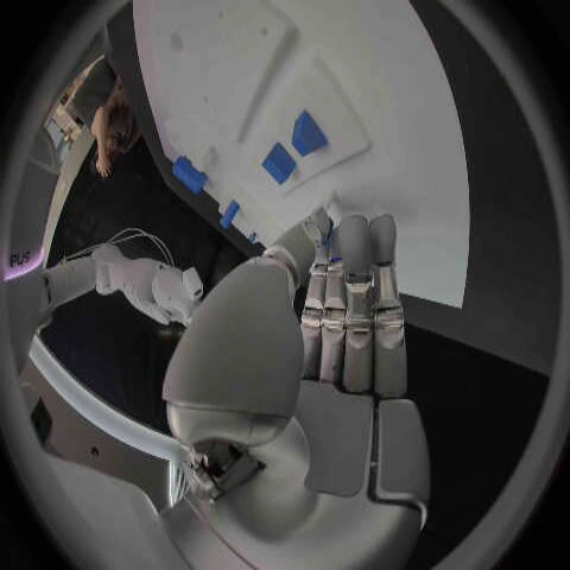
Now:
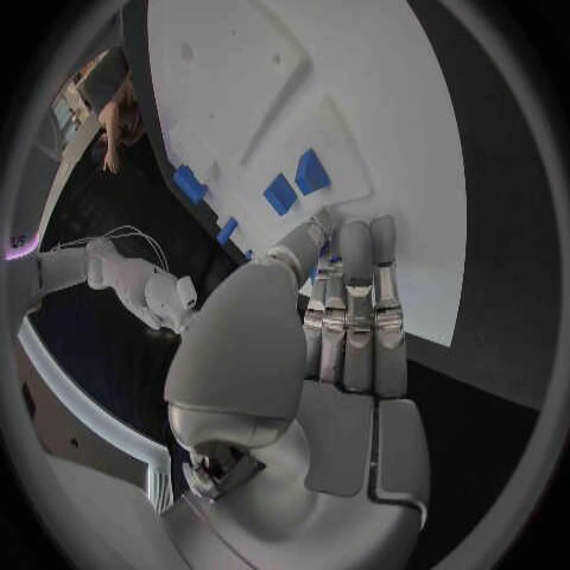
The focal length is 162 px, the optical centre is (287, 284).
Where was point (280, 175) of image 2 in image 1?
[277, 144]
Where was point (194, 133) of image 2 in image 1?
[188, 121]
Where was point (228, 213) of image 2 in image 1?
[228, 196]
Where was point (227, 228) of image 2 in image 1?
[228, 213]
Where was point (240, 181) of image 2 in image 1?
[238, 160]
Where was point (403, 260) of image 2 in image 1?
[407, 216]
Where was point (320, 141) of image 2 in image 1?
[312, 102]
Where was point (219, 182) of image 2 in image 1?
[217, 166]
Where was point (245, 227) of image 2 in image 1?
[246, 207]
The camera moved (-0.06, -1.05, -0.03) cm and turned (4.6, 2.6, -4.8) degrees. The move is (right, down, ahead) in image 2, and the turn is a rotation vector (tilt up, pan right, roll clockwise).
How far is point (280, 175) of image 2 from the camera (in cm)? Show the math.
Same point in image 1: (277, 144)
Lens distortion: too large to triangulate
Depth by eye ~ 10.8 cm
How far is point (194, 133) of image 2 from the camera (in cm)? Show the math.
Same point in image 1: (188, 121)
Lens distortion: too large to triangulate
Depth by eye ~ 12.9 cm
